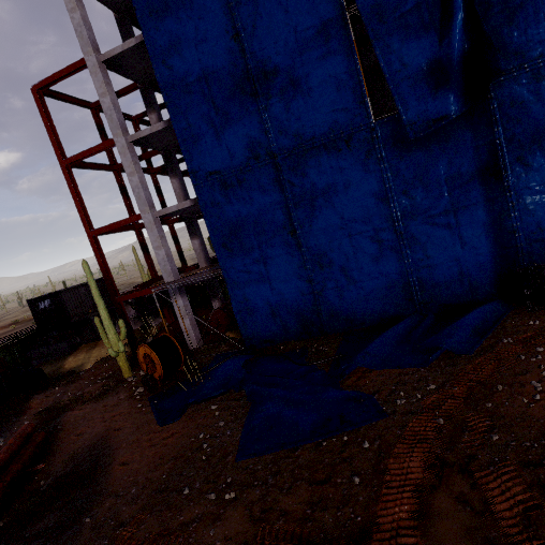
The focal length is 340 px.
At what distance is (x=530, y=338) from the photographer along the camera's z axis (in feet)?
32.6

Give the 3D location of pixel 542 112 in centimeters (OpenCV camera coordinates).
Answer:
(930, -553, 1134)

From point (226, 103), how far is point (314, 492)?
13.8 meters

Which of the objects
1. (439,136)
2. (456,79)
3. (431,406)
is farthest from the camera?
(439,136)

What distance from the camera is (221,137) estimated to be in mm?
14613

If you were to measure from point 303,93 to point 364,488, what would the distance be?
42.9 ft

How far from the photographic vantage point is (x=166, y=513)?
7.90 m

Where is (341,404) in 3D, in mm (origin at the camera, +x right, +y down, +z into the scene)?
(1973, 3735, 9637)

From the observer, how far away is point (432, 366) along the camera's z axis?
33.4 ft

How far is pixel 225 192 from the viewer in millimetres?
15108

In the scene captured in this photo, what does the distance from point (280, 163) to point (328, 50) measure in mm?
4444

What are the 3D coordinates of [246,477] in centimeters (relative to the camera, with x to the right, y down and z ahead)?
(-60, 483, 816)

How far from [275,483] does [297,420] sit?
6.90 feet

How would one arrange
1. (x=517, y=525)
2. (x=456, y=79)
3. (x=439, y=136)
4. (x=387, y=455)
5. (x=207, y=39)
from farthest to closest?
(x=207, y=39)
(x=439, y=136)
(x=456, y=79)
(x=387, y=455)
(x=517, y=525)

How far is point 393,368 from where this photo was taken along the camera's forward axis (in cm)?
1071

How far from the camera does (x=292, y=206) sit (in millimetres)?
14448

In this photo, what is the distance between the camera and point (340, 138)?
13324 mm

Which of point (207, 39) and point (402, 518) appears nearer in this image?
point (402, 518)

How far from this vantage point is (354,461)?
24.9 ft

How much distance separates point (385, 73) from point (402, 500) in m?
12.9

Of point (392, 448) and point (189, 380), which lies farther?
point (189, 380)

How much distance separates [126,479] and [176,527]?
3020 mm

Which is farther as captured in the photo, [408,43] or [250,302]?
[250,302]
